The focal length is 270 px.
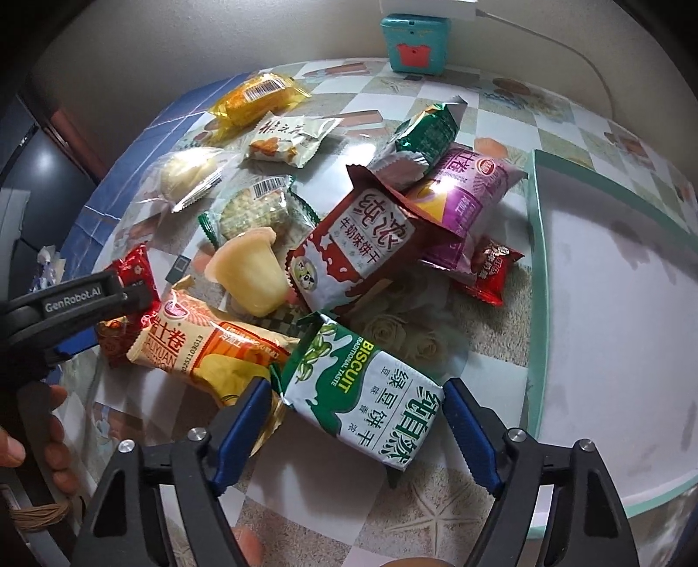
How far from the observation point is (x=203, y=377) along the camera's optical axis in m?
0.106

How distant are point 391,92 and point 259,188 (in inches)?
7.82

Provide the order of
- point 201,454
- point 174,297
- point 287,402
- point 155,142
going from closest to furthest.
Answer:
point 201,454
point 287,402
point 174,297
point 155,142

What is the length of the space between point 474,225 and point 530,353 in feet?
0.242

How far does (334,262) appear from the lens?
12.1cm

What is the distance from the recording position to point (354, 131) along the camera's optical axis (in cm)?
20.3

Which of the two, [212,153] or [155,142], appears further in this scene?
[155,142]

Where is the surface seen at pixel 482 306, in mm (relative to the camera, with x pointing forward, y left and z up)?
(136, -71, 0)

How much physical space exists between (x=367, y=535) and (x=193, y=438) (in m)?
0.104

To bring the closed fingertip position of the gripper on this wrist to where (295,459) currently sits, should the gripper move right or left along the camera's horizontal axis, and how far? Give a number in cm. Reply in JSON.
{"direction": "left", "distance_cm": 3.2}

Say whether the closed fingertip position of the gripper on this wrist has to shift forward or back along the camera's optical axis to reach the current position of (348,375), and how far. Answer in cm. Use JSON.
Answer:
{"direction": "back", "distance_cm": 2.6}

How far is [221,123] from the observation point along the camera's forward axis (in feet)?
0.753

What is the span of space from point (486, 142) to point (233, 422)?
0.847ft

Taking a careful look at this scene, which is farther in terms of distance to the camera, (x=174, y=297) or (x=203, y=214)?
(x=203, y=214)

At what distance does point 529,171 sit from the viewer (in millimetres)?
136

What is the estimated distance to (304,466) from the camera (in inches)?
4.76

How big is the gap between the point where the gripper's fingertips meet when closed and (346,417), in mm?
32

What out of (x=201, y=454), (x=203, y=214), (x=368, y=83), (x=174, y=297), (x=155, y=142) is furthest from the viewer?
(x=155, y=142)

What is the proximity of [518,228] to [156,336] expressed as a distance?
0.226 meters

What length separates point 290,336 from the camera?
14.6 centimetres

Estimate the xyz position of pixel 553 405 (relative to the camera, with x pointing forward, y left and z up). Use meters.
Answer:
(0.108, -0.108, -0.053)

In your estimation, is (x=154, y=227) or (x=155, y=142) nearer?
(x=154, y=227)

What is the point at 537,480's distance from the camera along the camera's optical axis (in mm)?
48

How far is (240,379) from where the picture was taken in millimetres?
112

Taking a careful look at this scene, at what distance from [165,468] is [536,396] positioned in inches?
5.70

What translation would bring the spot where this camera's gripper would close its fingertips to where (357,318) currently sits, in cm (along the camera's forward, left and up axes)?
(1.5, -0.1, 3.1)

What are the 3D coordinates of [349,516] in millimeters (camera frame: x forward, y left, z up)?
(108, 3, -108)
